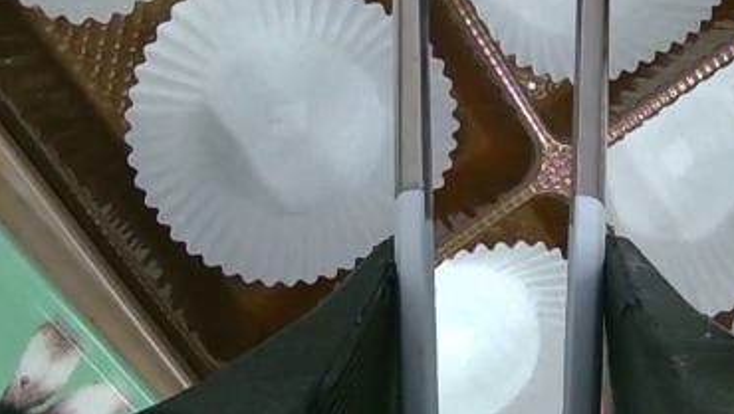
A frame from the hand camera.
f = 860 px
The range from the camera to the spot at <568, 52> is 0.231 metres.
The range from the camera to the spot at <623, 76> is 0.221 metres.
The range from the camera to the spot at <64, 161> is 0.201 metres.
